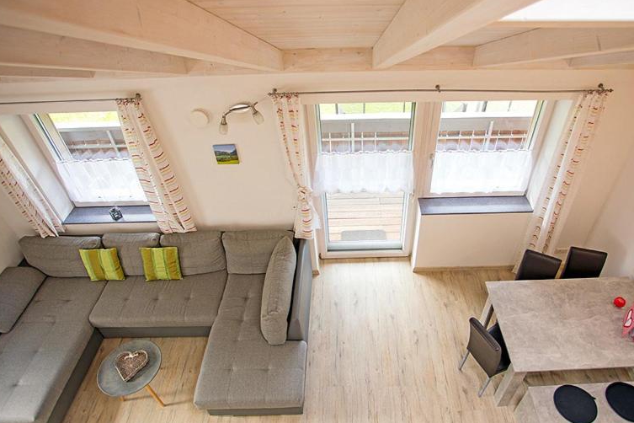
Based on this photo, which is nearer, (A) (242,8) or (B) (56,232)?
(A) (242,8)

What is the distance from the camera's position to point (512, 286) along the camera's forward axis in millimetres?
2860

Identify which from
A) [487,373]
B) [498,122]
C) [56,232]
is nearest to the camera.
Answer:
[487,373]

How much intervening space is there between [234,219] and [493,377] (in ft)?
9.53

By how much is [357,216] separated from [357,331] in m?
1.41

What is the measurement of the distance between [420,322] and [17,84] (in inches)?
156

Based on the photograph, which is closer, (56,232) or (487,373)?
(487,373)

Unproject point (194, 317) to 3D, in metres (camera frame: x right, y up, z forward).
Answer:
(-1.10, -0.98, 3.35)

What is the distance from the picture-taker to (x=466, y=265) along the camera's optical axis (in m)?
3.89

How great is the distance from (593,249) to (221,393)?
365 cm

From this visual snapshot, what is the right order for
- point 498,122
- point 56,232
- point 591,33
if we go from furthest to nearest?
1. point 56,232
2. point 498,122
3. point 591,33

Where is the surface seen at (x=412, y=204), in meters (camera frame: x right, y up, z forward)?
(1.04, 0.07, 3.69)

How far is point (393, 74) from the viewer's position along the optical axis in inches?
109

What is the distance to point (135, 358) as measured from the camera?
9.69 feet

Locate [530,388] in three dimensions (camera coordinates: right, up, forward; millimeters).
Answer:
(1587, -1320, 2420)

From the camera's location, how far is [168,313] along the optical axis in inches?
134

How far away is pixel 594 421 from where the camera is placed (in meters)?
2.22

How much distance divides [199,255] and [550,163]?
345cm

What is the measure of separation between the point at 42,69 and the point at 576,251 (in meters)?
4.12

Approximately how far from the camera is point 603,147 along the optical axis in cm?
290

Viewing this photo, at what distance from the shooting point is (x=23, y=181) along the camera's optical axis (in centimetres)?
355

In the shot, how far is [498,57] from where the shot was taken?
2034 millimetres

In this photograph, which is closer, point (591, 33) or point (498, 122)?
point (591, 33)
